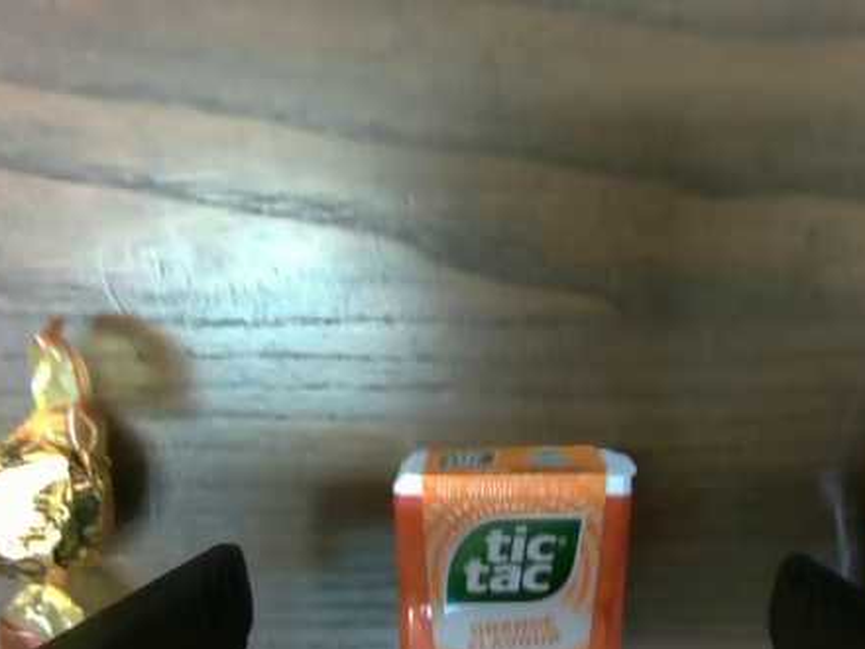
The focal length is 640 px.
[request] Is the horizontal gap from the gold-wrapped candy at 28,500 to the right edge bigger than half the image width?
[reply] Yes.
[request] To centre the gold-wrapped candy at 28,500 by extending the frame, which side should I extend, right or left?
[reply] Left.
